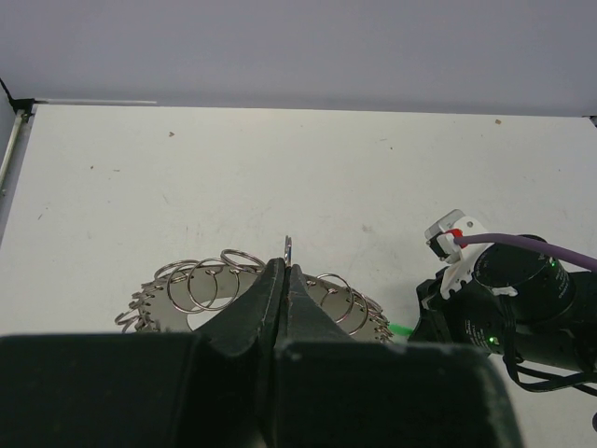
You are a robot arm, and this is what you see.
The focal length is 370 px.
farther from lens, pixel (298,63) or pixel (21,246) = pixel (298,63)
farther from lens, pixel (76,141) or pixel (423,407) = pixel (76,141)
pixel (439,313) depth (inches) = 14
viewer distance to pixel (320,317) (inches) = 3
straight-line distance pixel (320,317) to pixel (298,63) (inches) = 23
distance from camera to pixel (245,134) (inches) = 24
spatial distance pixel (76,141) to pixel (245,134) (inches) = 10
